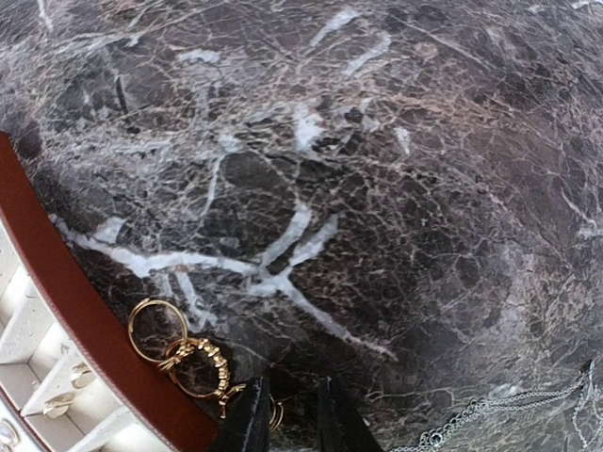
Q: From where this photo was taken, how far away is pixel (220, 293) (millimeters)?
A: Somewhere near 97 millimeters.
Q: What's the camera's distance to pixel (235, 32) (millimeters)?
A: 98 millimeters.
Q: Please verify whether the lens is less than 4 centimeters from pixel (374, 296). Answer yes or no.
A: No
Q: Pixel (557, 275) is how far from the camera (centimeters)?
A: Depth: 9.3 centimeters.
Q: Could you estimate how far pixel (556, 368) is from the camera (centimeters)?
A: It's about 9.2 centimeters away.
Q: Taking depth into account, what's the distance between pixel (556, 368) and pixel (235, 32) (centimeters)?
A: Around 18.0 centimeters.
